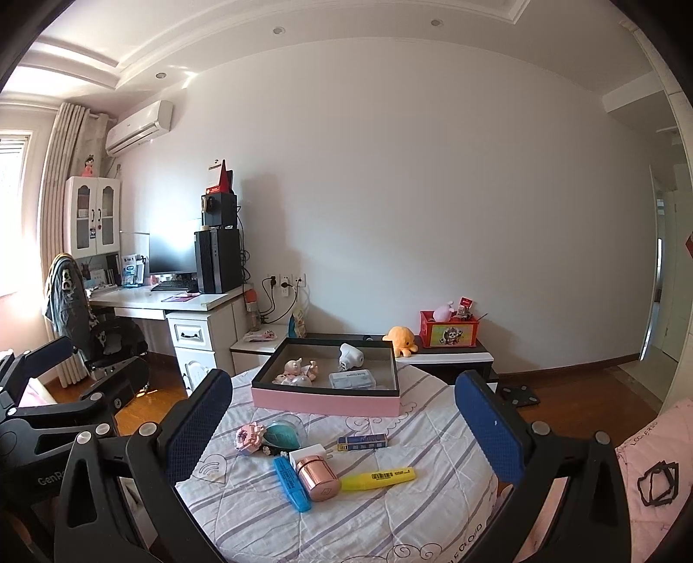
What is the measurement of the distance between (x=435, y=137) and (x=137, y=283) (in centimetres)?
250.9

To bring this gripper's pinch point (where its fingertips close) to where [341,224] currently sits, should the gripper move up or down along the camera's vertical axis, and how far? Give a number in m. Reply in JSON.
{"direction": "up", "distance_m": 0.474}

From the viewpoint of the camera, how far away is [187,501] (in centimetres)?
23.4

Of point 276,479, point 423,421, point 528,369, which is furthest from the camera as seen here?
point 528,369

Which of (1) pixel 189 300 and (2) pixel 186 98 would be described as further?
(2) pixel 186 98

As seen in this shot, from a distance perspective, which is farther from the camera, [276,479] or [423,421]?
[423,421]

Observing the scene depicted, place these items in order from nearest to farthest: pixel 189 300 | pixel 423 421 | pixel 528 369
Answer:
pixel 423 421, pixel 189 300, pixel 528 369

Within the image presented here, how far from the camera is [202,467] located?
0.301 metres

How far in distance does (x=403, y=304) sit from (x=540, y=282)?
1.028 metres

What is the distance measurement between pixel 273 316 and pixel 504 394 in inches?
65.74

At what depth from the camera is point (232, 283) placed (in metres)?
1.525

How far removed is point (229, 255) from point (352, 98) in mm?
1293

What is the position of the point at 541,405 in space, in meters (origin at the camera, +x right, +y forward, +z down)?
(1.342, 1.310, 0.728)

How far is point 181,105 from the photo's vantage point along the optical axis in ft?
4.926

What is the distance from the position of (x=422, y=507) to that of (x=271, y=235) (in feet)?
5.365

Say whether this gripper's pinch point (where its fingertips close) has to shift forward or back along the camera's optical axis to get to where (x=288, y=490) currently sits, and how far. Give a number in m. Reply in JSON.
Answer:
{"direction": "forward", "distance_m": 0.146}

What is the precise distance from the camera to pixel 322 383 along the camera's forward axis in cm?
57.1

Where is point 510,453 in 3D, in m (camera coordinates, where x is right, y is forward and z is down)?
(0.052, 0.060, 0.049)

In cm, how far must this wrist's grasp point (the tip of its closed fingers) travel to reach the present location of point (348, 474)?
29.0

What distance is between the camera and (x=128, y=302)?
4.169 ft

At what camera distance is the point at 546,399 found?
53.55 inches

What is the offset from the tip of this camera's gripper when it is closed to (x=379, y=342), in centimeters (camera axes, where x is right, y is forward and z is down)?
(9.4, 53.9, 8.0)

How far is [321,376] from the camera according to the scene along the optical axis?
23.74 inches

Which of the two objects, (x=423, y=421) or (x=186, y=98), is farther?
(x=186, y=98)

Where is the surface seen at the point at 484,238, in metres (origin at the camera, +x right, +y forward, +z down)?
(0.903, 1.498, -0.368)

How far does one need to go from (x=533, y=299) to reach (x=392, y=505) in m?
1.814

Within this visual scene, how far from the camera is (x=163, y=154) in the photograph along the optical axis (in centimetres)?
160.5
